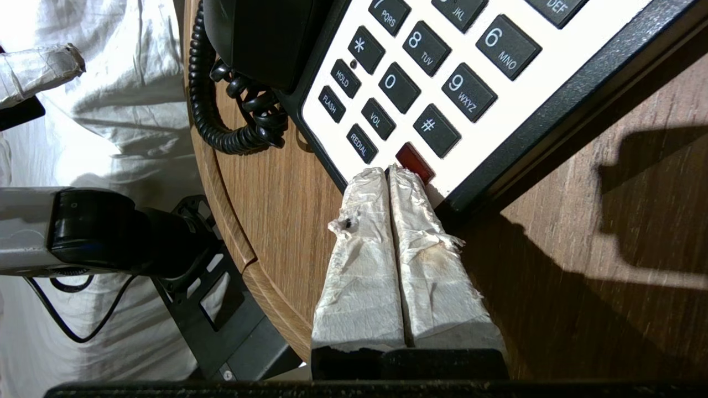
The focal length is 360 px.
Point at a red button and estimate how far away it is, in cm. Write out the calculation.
Position in the image: (414, 161)
Edges: (400, 148), (431, 179)
Size in the image = √((431 - 400)² + (179 - 148)²) = 44 px
Physical size ≈ 1.5 cm
Distance from the camera = focal length · physical size / size in the image = 360 · 1.5 / 44 = 12.3 cm
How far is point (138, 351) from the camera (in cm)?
75.2
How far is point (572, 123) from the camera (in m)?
0.090
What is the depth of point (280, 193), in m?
0.216
